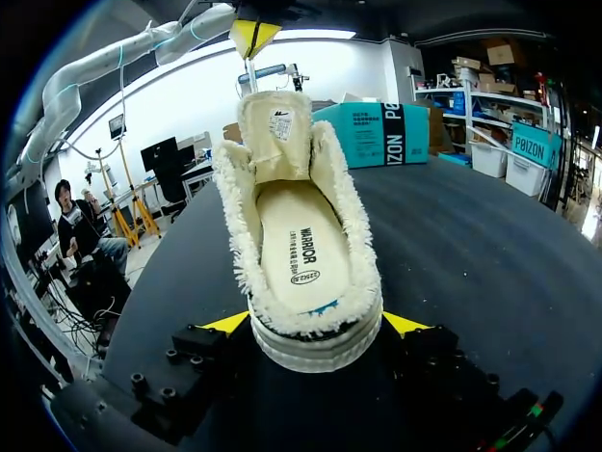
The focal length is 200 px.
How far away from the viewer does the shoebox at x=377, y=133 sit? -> about 384 mm
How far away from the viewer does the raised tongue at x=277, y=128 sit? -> about 143 mm
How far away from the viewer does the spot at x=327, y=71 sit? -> about 2625 mm
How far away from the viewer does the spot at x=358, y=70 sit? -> about 2654 mm
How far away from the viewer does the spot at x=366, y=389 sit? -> about 69 mm
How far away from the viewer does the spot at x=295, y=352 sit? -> about 72 mm
